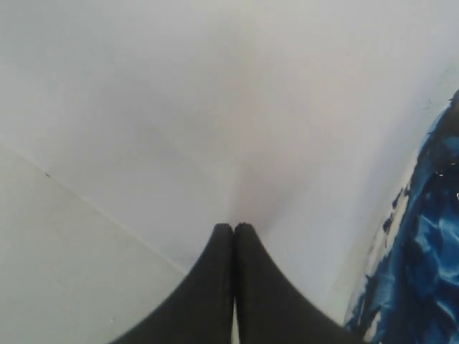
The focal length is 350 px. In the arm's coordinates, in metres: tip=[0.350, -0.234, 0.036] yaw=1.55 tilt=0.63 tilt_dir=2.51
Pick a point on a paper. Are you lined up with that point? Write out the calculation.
Paper: at (214, 107)
Going straight down, the gripper lands at: (219, 246)
Error right in the picture ≈ -0.002 m
Error up in the picture ≈ 0.053 m
Picture right, in the arm's axes = (cos(yaw), sin(yaw)) = (cos(1.55), sin(1.55)) = (0.021, 1.000)
Picture up, in the arm's axes = (-sin(yaw), cos(yaw)) = (-1.000, 0.021)
Move = error right × picture right + error up × picture up = -0.002 × (0.021, 1.000) + 0.053 × (-1.000, 0.021) = (-0.053, -0.001) m
Goal = tip + move = (0.350, -0.234) + (-0.053, -0.001) = (0.297, -0.235) m
Length of the move = √((-0.053)² + (-0.001)²) = 0.053 m
Lined up (within 0.02 m)? 0.053 ≥ 0.02, so no
